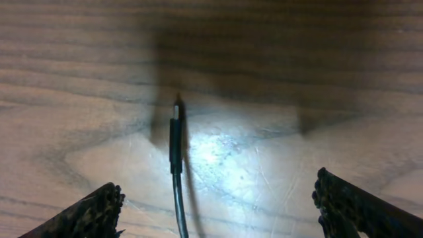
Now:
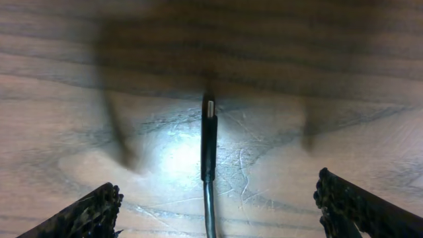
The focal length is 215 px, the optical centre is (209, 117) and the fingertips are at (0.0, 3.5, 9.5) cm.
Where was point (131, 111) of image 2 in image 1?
[119, 115]
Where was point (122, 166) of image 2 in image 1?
[114, 162]
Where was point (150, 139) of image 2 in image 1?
[134, 138]
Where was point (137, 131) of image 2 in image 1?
[124, 132]
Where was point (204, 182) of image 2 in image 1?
[173, 175]
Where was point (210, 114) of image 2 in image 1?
[175, 117]
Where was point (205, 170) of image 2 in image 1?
[173, 164]
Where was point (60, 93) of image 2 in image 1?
[68, 100]
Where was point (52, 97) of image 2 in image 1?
[62, 103]
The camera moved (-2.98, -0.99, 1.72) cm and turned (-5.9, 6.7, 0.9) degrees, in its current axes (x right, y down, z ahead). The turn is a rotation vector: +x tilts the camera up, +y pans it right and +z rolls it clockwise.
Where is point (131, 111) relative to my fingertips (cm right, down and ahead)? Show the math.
In image 1: (119, 115)
Lens distortion: small
With the camera's turn undone = (119, 115) rotated by (5.9, -6.7, -0.9) degrees = (87, 94)
Disparity in x = 87 - 131 = -44 px
Pixels from centre = 87 - 209 = -122 px
Depth = (focal length * move right - pixels from centre * move ahead) / disparity = (215 * (-2.98) - (-122) * 1.72) / (-44) = (-640.7 - (-209.84)) / (-44) = -430.86 / (-44) = 9.8 cm
Right of the camera = (x - centre x) * depth / focal length = (131 - 209) * 9.8 / 215 = -3.6 cm
Down from the camera = (y - centre y) * depth / focal length = (111 - 117) * 9.8 / 215 = -0.3 cm
Offset = (right, down, depth) - fingertips = (-3.6, -0.3, 9.8) - (0.0, 3.5, 9.5) = (-3.6, -3.8, 0.3) cm
Would closing now pinch that exact spot? no
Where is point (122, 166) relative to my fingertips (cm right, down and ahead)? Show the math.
In image 1: (114, 162)
Lens distortion: small
With the camera's turn undone = (114, 162) rotated by (5.9, -6.7, -0.9) degrees = (85, 143)
Disparity in x = 85 - 122 = -37 px
Pixels from centre = 85 - 209 = -124 px
Depth = (focal length * move right - pixels from centre * move ahead) / disparity = (215 * (-2.98) - (-124) * 1.72) / (-37) = (-640.7 - (-213.28)) / (-37) = -427.42 / (-37) = 11.6 cm
Right of the camera = (x - centre x) * depth / focal length = (122 - 209) * 11.6 / 215 = -4.7 cm
Down from the camera = (y - centre y) * depth / focal length = (166 - 117) * 11.6 / 215 = 2.6 cm
Offset = (right, down, depth) - fingertips = (-4.7, 2.6, 11.6) - (0.0, 3.5, 9.5) = (-4.7, -0.9, 2.1) cm
Would closing now pinch that exact spot? no
